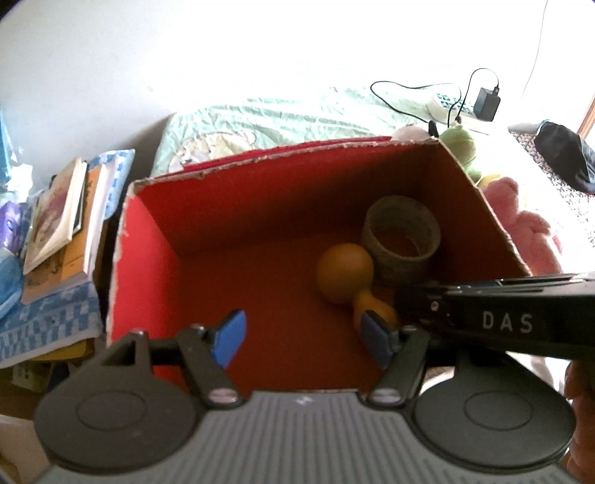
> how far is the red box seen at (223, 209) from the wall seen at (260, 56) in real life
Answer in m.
0.413 meters.
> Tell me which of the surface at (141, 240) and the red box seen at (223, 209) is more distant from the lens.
The red box seen at (223, 209).
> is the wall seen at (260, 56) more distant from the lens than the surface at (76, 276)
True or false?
True.
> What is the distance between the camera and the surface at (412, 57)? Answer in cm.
48.9 centimeters.
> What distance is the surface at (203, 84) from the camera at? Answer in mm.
480 millimeters.
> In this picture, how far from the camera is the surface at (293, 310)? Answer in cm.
27.4 centimeters.
